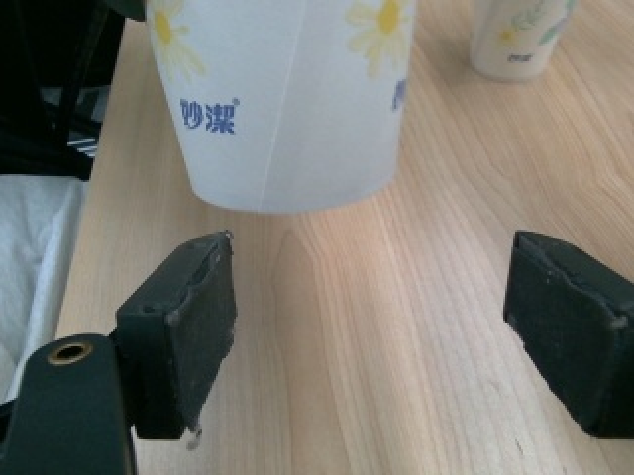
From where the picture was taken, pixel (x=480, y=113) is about 27.6 centimeters away.
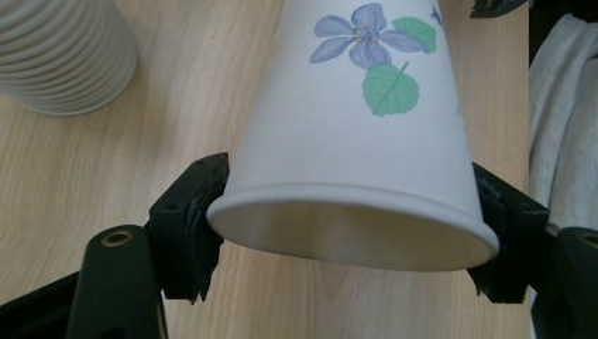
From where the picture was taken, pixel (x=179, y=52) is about 18.2 centimeters away.
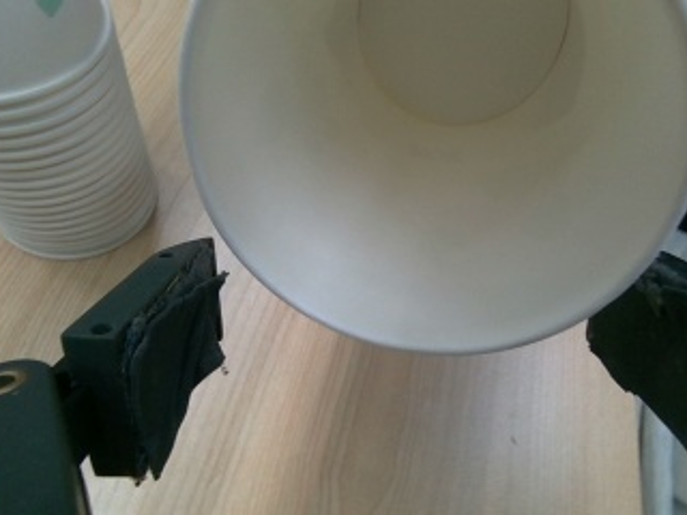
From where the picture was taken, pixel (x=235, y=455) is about 18.8 centimeters away.
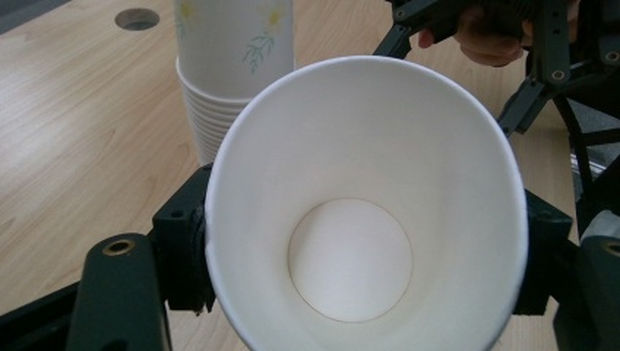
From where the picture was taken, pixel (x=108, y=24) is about 36.4 centimeters away.
